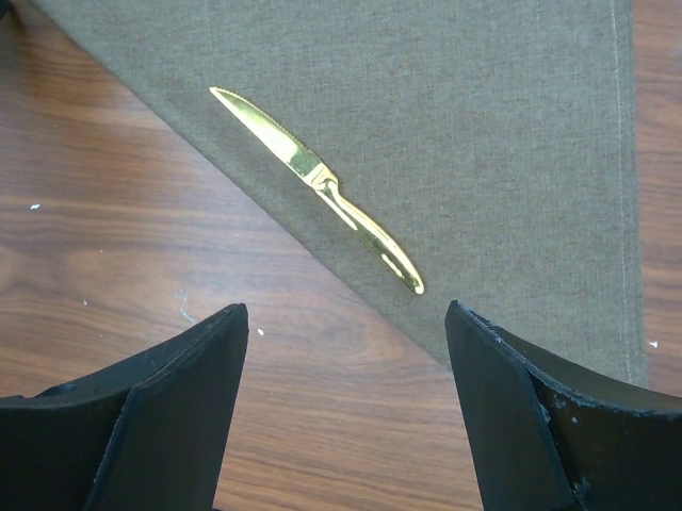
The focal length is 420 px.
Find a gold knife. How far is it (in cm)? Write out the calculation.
Position in the image: (296, 157)
Endpoints: (230, 90), (421, 280)
Size in the image = √((421 − 230)² + (280 − 90)²) = 269 px
Actual size ≈ 20.1 cm
Distance from the camera = focal length × actual size / size in the image = 420 × 20.1 / 269 = 31.4 cm
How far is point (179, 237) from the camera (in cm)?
32.9
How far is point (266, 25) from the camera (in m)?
0.303
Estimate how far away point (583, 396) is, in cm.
6.7
